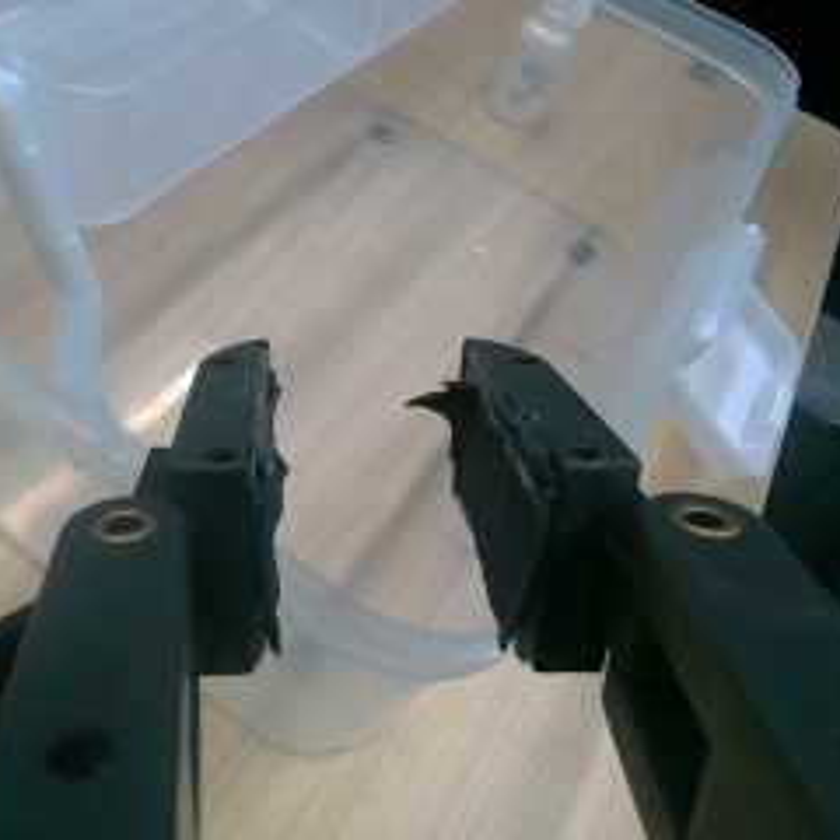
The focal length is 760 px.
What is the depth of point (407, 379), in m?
0.30
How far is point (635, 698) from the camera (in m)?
0.08
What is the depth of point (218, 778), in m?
0.20
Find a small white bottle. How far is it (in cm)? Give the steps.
Location: (526, 89)
Edge pixels: (511, 45), (562, 69)
Span in the image = √((562 − 511)² + (69 − 45)²) = 56 px
Actual span ≈ 3.0 cm
Depth = focal length × actual span ÷ span in the image = 760 × 3.0 ÷ 56 = 40.7 cm
